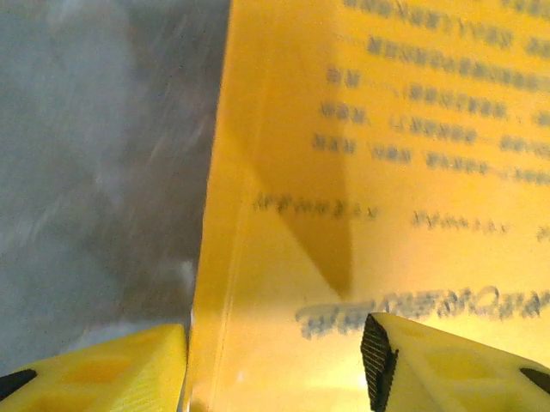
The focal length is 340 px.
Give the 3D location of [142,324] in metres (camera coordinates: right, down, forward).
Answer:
(-0.038, 0.035, 0.100)

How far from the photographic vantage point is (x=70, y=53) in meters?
0.071

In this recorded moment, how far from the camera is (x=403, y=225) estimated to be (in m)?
0.097

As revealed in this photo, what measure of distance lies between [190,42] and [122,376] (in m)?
0.070

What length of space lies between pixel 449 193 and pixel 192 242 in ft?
0.244

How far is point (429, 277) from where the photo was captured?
105mm

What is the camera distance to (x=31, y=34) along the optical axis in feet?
0.224

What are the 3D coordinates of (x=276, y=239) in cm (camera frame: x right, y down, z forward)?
(0.1, 0.9, 9.2)

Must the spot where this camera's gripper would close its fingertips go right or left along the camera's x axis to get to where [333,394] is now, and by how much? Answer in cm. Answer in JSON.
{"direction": "right", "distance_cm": 2.0}

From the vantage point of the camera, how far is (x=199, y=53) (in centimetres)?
7.5

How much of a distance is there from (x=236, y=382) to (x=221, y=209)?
0.188ft

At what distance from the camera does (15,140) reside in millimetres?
75

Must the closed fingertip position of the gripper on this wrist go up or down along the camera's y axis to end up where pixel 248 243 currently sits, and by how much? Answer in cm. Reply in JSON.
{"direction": "up", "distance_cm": 2.5}

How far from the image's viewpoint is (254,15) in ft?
0.240

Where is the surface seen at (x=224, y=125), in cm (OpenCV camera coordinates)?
(-1.1, -1.9, 8.1)

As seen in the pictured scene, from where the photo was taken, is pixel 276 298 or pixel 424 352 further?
pixel 276 298

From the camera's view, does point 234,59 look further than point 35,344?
No

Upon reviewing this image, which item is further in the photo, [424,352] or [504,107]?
[504,107]

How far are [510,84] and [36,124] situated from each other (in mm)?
118

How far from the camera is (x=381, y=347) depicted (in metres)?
0.080

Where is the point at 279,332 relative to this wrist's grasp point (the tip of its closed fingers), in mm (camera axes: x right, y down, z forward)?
(1, 3, 8)

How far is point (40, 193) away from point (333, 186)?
0.238 ft

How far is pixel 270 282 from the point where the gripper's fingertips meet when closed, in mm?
13

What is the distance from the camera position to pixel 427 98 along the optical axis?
0.283 feet

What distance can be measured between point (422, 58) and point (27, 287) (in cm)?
11.7
